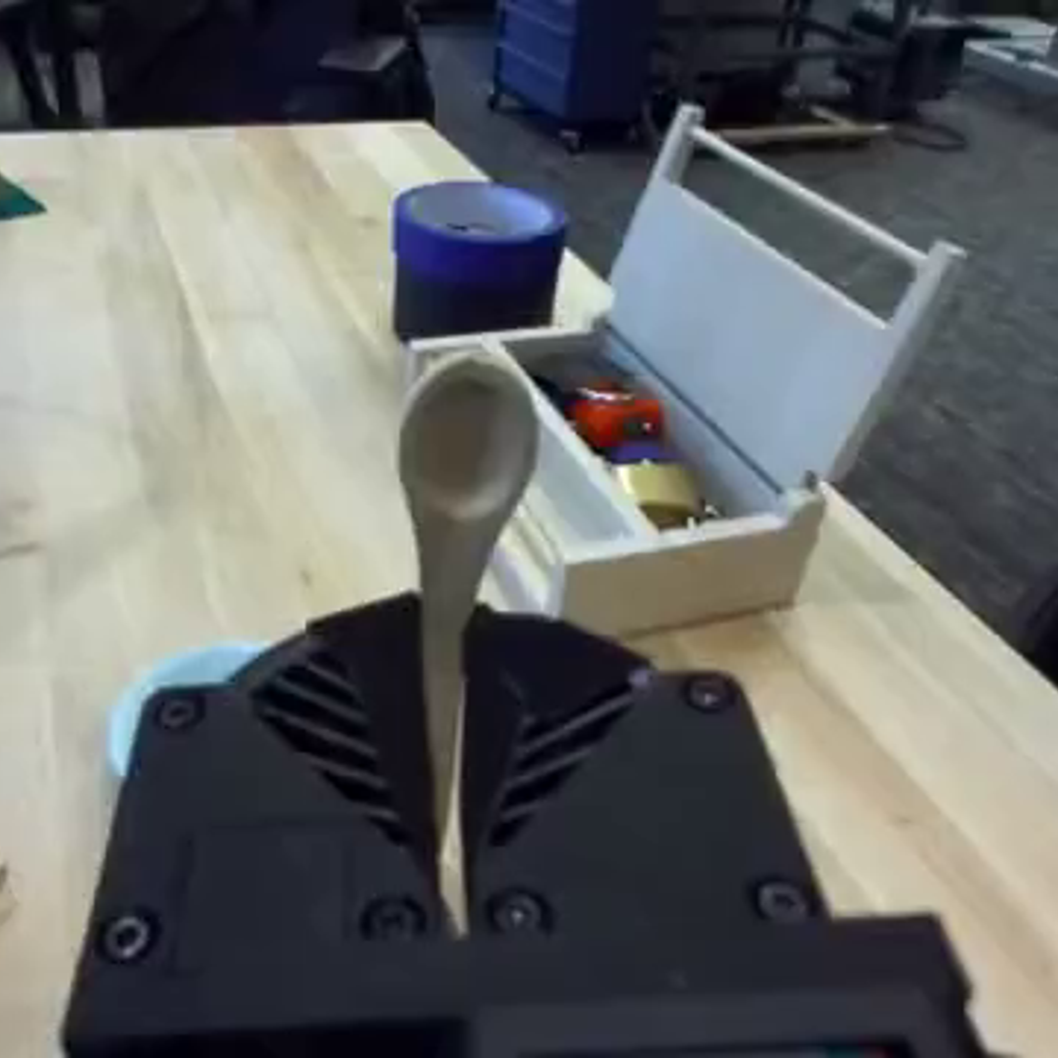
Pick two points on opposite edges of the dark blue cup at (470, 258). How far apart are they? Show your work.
Actual span ≈ 9.1 cm
Edges: (395, 261), (563, 255)
Span in the image = √((563 - 395)² + (261 - 255)²) = 168 px
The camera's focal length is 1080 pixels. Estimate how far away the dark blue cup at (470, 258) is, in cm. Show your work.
Depth = focal length · actual span / span in the image = 1080 · 9.1 / 168 = 58.5 cm
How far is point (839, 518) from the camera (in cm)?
49.4
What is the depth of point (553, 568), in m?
0.395
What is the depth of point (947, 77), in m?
4.523
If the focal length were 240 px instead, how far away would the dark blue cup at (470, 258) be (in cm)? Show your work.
Depth = focal length · actual span / span in the image = 240 · 9.1 / 168 = 13.0 cm
